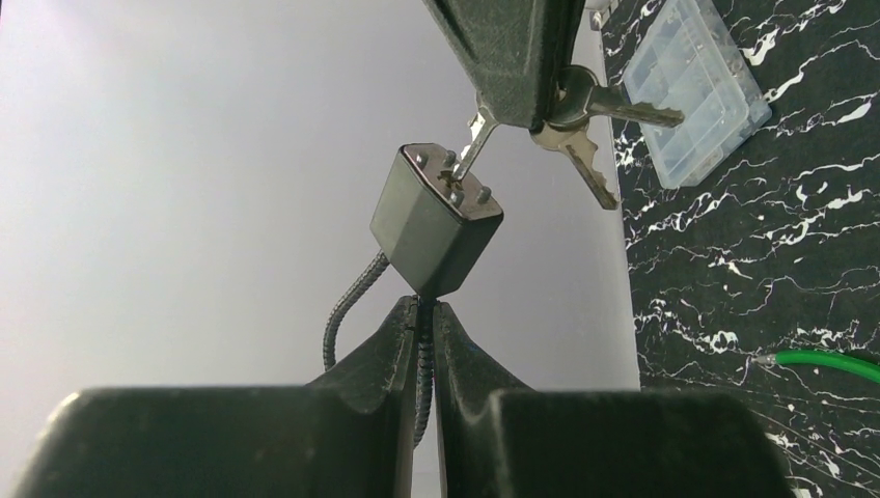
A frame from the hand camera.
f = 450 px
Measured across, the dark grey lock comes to 4 cm.
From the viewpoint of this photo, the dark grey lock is 12 cm away.
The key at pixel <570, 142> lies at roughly 11 cm from the camera.
